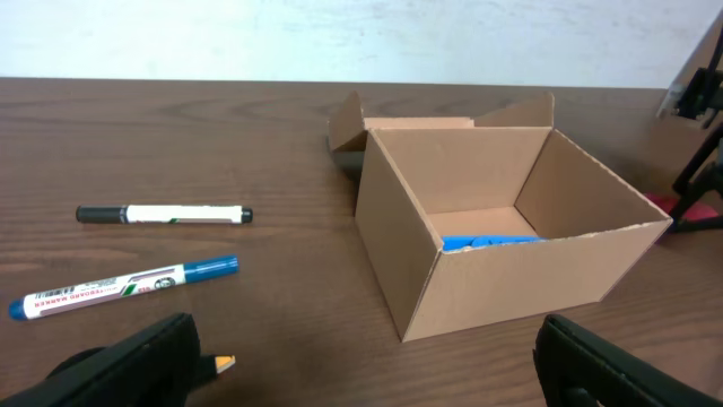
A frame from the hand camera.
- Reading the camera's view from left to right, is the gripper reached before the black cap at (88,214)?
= no
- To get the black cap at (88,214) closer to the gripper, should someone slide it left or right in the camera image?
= right
